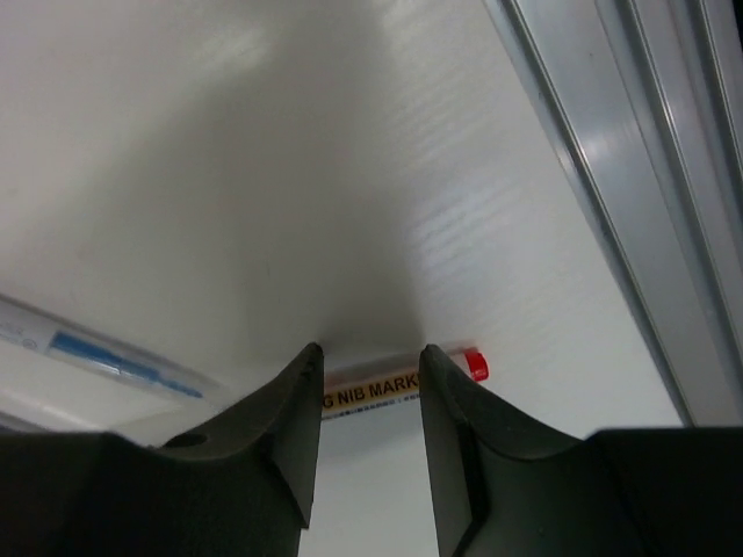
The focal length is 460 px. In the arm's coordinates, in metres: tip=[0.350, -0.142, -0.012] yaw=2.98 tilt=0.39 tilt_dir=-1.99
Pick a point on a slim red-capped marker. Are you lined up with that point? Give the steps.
Slim red-capped marker: at (372, 388)
Spot straight below the gripper: (370, 348)
Error right in the picture ≈ 0.000 m
Error up in the picture ≈ -0.015 m
Picture right, in the arm's axes = (cos(yaw), sin(yaw)) = (cos(2.98), sin(2.98)) = (-0.987, 0.161)
Picture up, in the arm's axes = (-sin(yaw), cos(yaw)) = (-0.161, -0.987)
Move = error right × picture right + error up × picture up = 0.000 × (-0.987, 0.161) + (-0.015) × (-0.161, -0.987) = (0.002, 0.015) m
Target = tip + move = (0.350, -0.142) + (0.002, 0.015) = (0.352, -0.127) m
Distance to move = √(0.002² + 0.015²) = 0.015 m
Lined up (within 0.02 m)? 0.015 < 0.02, so yes
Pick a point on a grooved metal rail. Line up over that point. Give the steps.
Grooved metal rail: at (650, 173)
Spot straight below the gripper: (370, 348)
Error right in the picture ≈ 0.089 m
Error up in the picture ≈ 0.054 m
Picture right, in the arm's axes = (cos(yaw), sin(yaw)) = (cos(2.98), sin(2.98)) = (-0.987, 0.161)
Picture up, in the arm's axes = (-sin(yaw), cos(yaw)) = (-0.161, -0.987)
Move = error right × picture right + error up × picture up = 0.089 × (-0.987, 0.161) + 0.054 × (-0.161, -0.987) = (-0.097, -0.039) m
Target = tip + move = (0.350, -0.142) + (-0.097, -0.039) = (0.253, -0.181) m
Distance to move = √((-0.097)² + (-0.039)²) = 0.105 m
Already lined up (within 0.02 m)? 0.105 ≥ 0.02, so no
